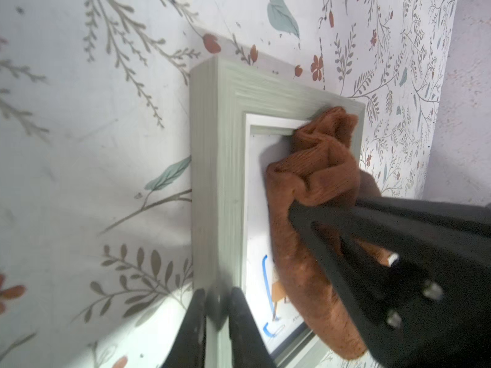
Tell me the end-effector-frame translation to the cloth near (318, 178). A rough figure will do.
5 centimetres right, 4 centimetres up, 4 centimetres forward
